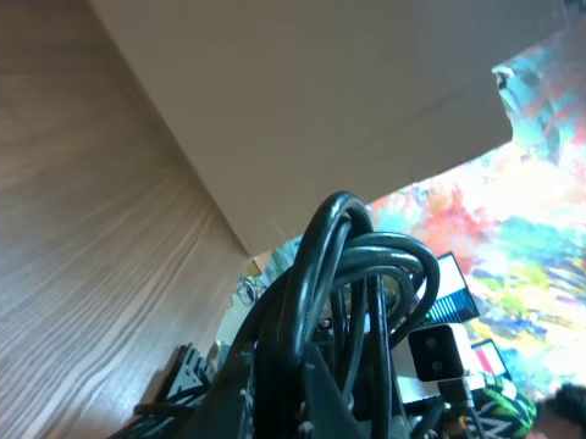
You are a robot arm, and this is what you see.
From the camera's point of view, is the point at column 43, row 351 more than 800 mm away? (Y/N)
N
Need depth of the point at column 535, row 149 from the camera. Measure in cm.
Maybe 218.5 cm.
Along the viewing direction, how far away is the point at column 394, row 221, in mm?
Somewhere near 2385 mm.
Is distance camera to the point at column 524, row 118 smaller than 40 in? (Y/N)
N
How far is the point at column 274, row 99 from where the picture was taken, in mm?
Estimated at 860 mm.
